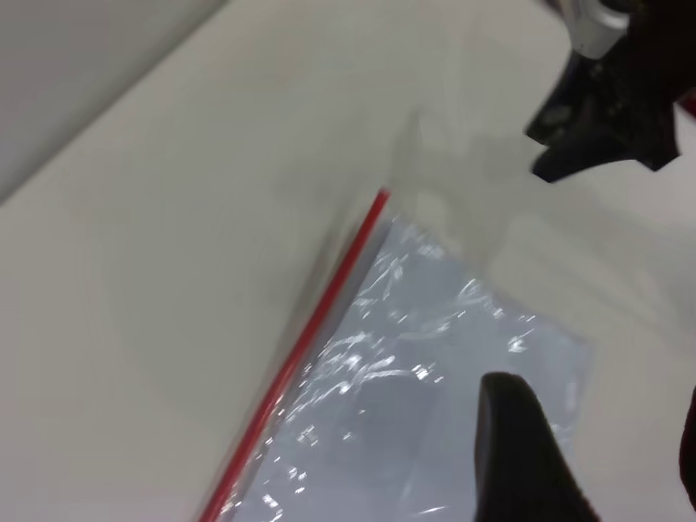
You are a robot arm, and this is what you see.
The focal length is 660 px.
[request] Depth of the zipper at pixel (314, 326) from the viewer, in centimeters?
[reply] Maybe 49.2 cm.
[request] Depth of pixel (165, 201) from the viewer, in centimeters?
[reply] Maybe 49.6 cm.
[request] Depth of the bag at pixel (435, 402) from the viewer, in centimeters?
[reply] Maybe 52.0 cm.
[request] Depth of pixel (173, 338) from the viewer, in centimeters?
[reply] Maybe 46.0 cm.
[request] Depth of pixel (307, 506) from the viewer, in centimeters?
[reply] Maybe 45.5 cm.
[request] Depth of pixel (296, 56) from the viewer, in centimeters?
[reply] Maybe 58.9 cm.
